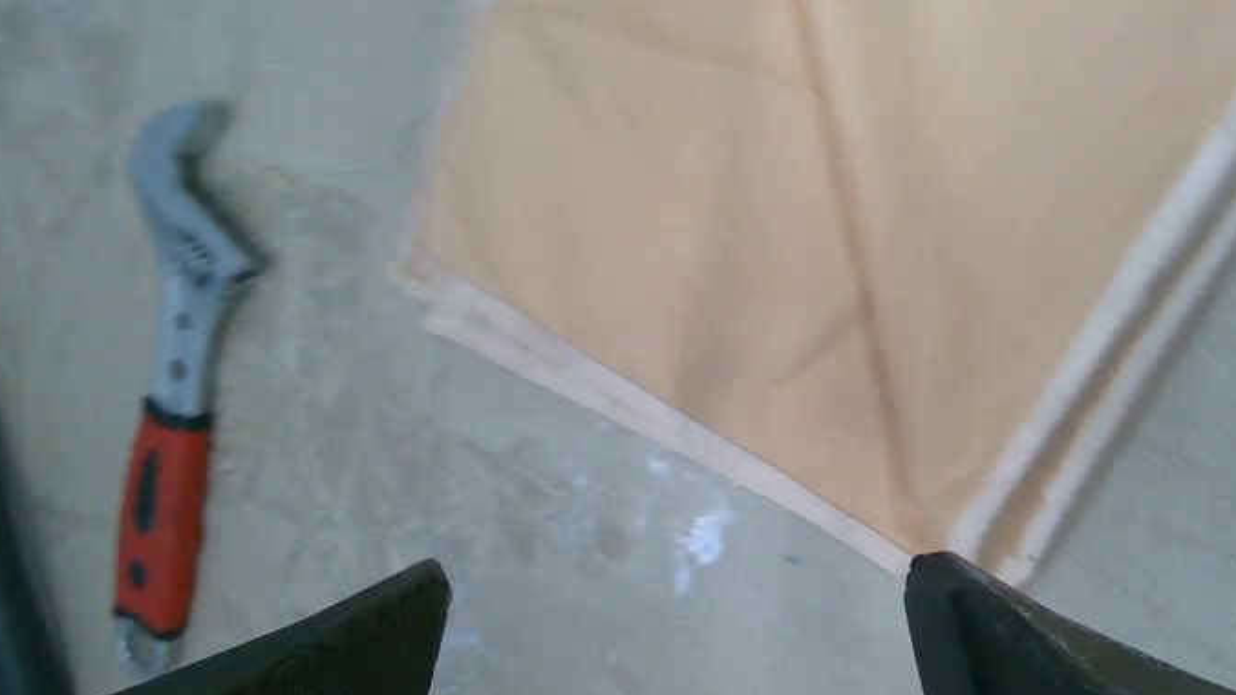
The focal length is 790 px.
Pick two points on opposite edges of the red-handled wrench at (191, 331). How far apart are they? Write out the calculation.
True size ≈ 22.8 cm
Edges: (180, 637), (200, 103)
Size in the image = √((200 - 180)² + (637 - 103)²) = 534 px
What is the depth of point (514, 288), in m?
0.28
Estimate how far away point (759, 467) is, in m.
0.26
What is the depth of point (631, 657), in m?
0.29
